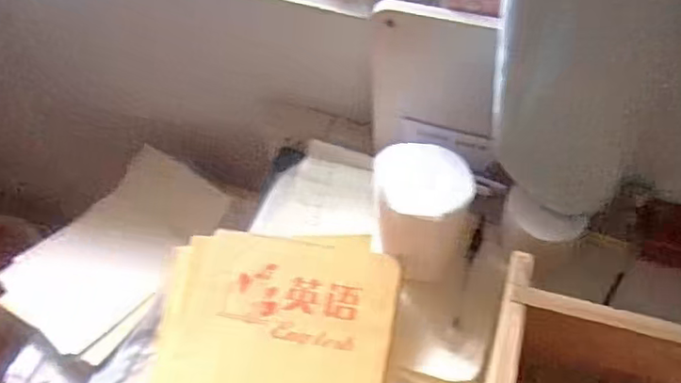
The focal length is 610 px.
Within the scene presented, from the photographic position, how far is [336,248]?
1.910ft

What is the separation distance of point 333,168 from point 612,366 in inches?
13.33

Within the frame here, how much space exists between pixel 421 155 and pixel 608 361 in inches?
9.35

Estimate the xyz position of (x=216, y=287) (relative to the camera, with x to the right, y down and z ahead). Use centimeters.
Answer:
(-11.3, 8.8, 58.5)

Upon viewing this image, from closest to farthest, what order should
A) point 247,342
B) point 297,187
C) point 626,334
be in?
point 626,334 < point 247,342 < point 297,187

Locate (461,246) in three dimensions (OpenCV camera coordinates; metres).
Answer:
(0.119, 0.053, 0.599)

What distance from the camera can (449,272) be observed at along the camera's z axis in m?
0.596

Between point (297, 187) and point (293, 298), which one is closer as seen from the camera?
point (293, 298)

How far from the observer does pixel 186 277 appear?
594mm

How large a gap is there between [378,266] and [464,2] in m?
0.257

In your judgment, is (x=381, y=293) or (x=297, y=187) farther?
(x=297, y=187)

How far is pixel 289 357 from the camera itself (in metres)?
0.550

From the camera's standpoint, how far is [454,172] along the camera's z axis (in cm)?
54.1

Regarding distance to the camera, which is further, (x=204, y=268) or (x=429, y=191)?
(x=204, y=268)

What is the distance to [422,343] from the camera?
1.873ft

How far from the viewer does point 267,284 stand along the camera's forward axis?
58.2cm

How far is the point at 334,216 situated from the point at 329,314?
0.133m

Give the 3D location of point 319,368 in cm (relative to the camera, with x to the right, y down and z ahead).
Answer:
(-1.6, 15.1, 54.0)

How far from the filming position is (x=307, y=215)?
67.3 centimetres

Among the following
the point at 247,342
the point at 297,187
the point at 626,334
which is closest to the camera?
the point at 626,334

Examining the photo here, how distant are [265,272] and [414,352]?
0.513 feet

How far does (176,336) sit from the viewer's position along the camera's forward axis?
1.882ft

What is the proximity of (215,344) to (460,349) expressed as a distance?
221 millimetres
